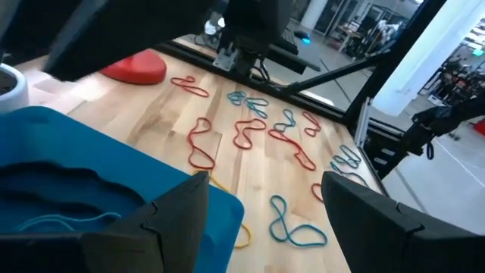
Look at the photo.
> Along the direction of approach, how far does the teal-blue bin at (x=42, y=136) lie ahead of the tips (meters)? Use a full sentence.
In the pointing direction, the distance still to close between the jaws and the teal-blue bin at (x=42, y=136) is 0.160 m.
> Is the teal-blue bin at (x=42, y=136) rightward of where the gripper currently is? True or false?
False
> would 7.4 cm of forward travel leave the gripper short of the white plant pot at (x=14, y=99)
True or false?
True
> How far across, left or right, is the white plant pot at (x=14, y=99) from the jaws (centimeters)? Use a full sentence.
The left/right displacement of the white plant pot at (x=14, y=99) relative to the tool tip is 23.8 cm left.
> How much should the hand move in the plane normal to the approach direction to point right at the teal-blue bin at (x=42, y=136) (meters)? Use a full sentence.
Aligning the claw with the teal-blue bin at (x=42, y=136) in the end effector's frame takes 0.237 m left and 0.035 m down.
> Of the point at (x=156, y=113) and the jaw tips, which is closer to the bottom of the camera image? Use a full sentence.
The jaw tips are closer to the bottom edge than the point at (x=156, y=113).
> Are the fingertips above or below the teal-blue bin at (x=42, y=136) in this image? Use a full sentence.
The fingertips appear below the teal-blue bin at (x=42, y=136) in the image.
